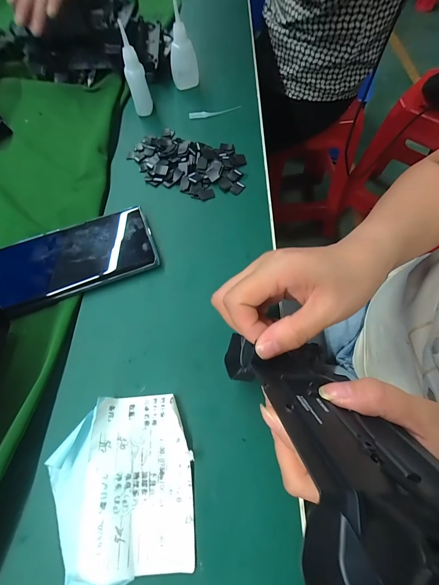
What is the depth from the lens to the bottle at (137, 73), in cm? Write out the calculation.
Edge pixels: (119, 18), (145, 117)
Real size across the view ~ 12.2 cm
Apparent size = sqrt((145 - 119)**2 + (117 - 18)**2) = 102 px
Focal length ~ 270 px
Depth = focal length * real size / apparent size = 270 * 12.2 / 102 = 32.3 cm
